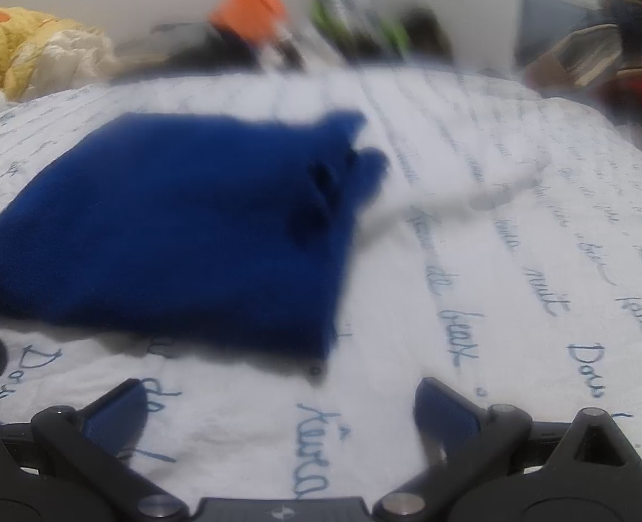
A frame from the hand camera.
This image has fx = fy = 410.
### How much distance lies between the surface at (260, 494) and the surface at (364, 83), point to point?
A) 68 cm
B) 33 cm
A

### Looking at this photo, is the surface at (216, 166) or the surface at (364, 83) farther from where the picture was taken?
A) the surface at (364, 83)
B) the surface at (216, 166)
A

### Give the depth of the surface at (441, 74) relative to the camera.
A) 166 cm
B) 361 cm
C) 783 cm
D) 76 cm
D

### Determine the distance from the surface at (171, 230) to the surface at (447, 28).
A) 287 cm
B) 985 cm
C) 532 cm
A

